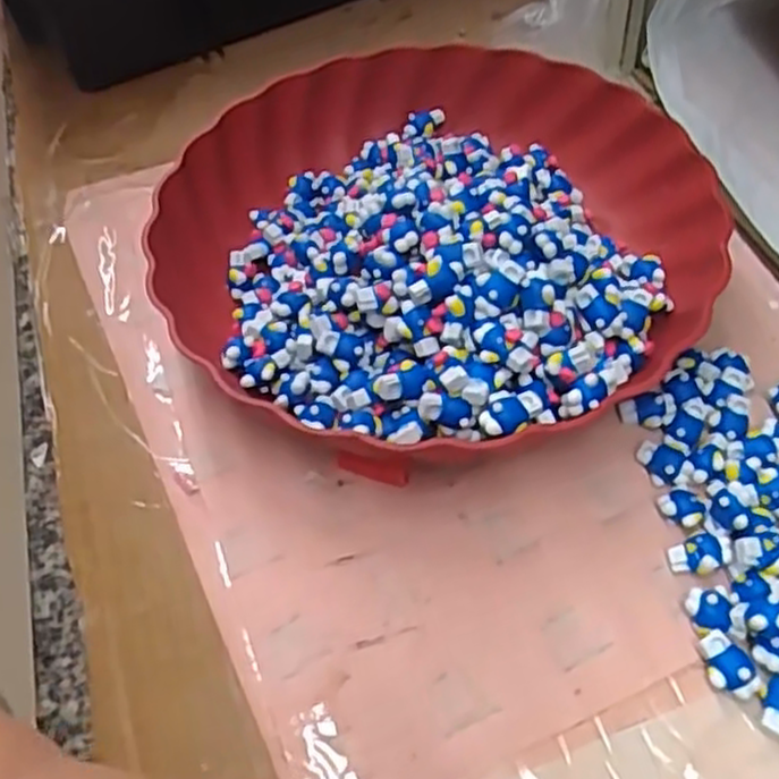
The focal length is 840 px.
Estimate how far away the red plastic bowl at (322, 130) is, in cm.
38.5
